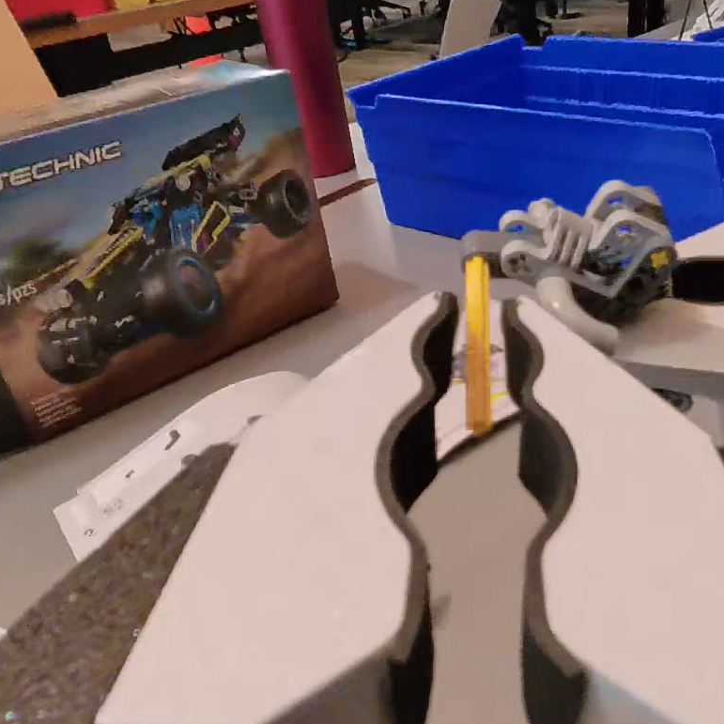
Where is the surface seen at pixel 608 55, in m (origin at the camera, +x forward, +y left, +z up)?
(0.610, -0.210, 0.253)

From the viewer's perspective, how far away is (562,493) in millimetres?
91

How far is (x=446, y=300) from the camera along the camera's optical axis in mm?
136

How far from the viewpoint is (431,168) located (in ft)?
1.76

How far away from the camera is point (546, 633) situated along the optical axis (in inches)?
2.75

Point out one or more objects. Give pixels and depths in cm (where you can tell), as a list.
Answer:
- slim yellow plastic axle (476, 341): 14.6 cm
- blue plastic bin (596, 116)
- buggy (619, 250): 15.1 cm

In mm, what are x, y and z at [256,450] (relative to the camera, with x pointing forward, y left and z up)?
(99, 12, -11)

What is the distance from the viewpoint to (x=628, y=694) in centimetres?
6.3

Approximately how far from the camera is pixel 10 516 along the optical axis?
0.37 metres

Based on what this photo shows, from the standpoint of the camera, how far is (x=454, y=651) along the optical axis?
257 millimetres

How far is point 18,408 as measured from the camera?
0.40 meters
